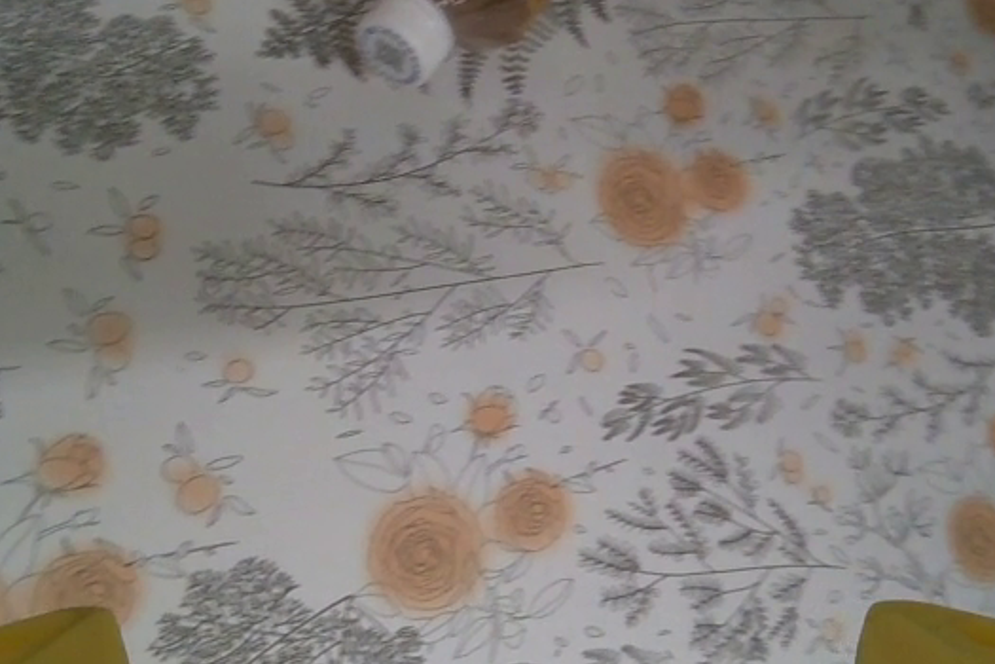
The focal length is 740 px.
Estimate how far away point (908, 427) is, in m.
0.336
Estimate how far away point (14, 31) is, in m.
0.250
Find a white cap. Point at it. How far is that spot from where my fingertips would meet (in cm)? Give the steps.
Where the fingertips would meet: at (490, 639), depth ~ 9.4 cm
White cap: at (404, 31), depth ~ 24.5 cm
Forward = object depth - fingertip depth = 24.5 - 9.4 = 15.1 cm
Right of the fingertips ~ -2.6 cm
Down from the fingertips ~ -14.7 cm
Distance = sqrt(forward**2 + right**2 + down**2) = sqrt(15.1**2 + (-2.6)**2 + (-14.7)**2) = 21.2 cm
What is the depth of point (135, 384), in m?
0.238
